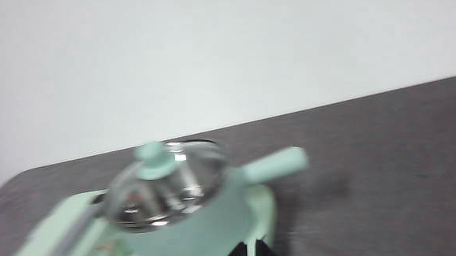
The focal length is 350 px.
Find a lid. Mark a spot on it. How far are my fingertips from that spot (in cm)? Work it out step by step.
Where the fingertips would meet: at (252, 253), depth ~ 12.3 cm
Lid: at (173, 177), depth ~ 38.8 cm
Forward = object depth - fingertip depth = 38.8 - 12.3 = 26.5 cm
Right of the fingertips ~ -8.3 cm
Down from the fingertips ~ -1.9 cm
Distance = sqrt(forward**2 + right**2 + down**2) = sqrt(26.5**2 + (-8.3)**2 + (-1.9)**2) = 27.8 cm
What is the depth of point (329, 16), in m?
0.662
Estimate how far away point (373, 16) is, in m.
0.651
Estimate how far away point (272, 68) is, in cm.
73.5
